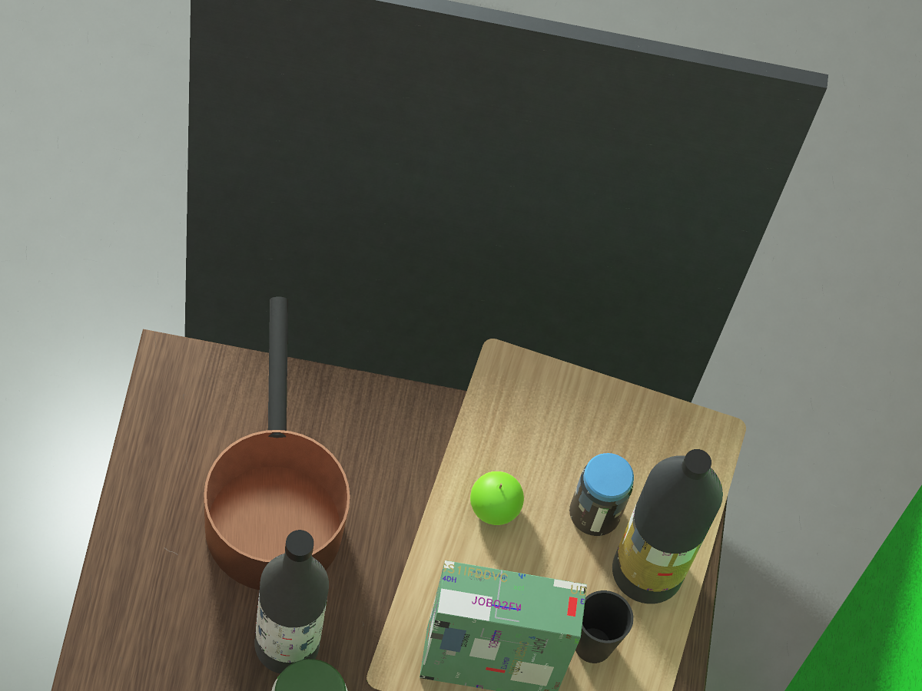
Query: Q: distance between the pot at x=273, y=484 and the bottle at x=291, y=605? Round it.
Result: 0.3 metres
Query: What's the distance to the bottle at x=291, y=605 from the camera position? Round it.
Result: 2.6 metres
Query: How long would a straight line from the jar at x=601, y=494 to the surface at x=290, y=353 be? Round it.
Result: 1.0 metres
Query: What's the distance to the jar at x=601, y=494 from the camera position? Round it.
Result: 2.8 metres
